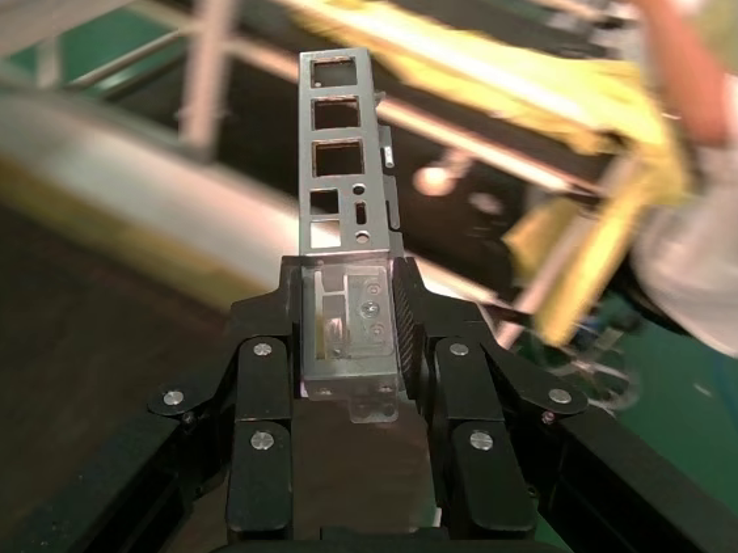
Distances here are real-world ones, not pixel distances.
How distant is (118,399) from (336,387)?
0.266m

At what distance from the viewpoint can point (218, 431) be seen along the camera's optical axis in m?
0.111

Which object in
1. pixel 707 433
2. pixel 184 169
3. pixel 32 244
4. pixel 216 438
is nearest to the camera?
pixel 216 438

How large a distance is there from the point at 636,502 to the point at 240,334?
0.080 m

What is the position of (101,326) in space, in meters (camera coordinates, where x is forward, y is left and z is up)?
(0.389, 0.190, -0.036)

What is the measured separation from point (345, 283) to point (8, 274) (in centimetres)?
33.8

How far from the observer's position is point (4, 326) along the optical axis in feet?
1.179

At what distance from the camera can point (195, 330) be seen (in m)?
0.420

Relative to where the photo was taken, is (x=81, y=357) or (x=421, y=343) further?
(x=81, y=357)

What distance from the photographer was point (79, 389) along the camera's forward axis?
0.353m

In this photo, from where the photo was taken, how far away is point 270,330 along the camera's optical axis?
0.127 meters

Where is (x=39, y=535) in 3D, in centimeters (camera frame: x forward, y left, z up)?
(7.4, 4.5, -3.5)

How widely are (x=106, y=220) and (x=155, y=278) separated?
71mm

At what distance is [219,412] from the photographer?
11.0 cm

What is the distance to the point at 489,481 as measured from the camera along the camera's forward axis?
0.088m

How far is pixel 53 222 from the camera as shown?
1.414ft

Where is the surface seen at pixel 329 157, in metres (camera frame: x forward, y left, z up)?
(0.188, 0.013, 0.039)

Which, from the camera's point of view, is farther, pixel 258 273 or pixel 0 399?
pixel 258 273

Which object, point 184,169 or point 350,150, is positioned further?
point 184,169

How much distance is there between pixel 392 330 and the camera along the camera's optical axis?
0.499ft

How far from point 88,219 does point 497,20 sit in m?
1.084

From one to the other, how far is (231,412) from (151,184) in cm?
45.0

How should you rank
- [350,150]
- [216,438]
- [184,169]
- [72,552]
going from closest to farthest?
1. [72,552]
2. [216,438]
3. [350,150]
4. [184,169]
